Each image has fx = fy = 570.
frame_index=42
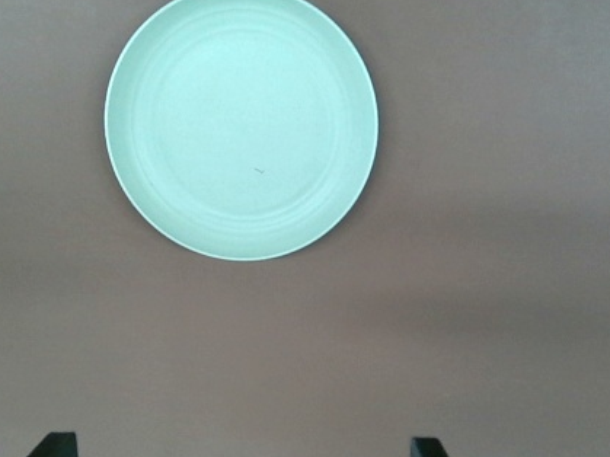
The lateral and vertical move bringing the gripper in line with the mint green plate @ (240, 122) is 2.5 centimetres to the left and 12.4 centimetres up.
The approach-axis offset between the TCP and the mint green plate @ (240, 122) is 33.9 centimetres.
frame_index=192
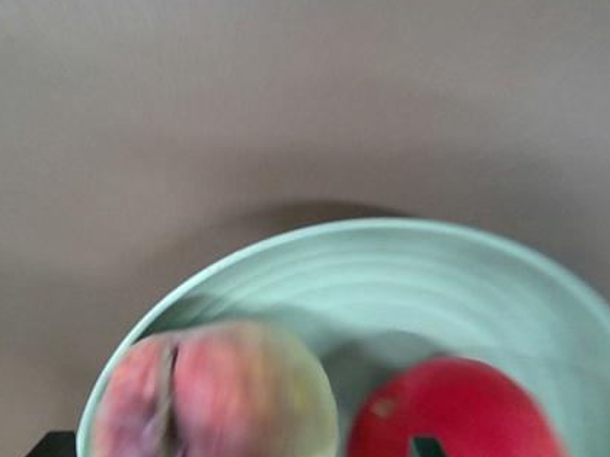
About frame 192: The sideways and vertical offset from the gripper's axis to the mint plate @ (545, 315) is 11.1 centimetres to the right and 2.6 centimetres up.
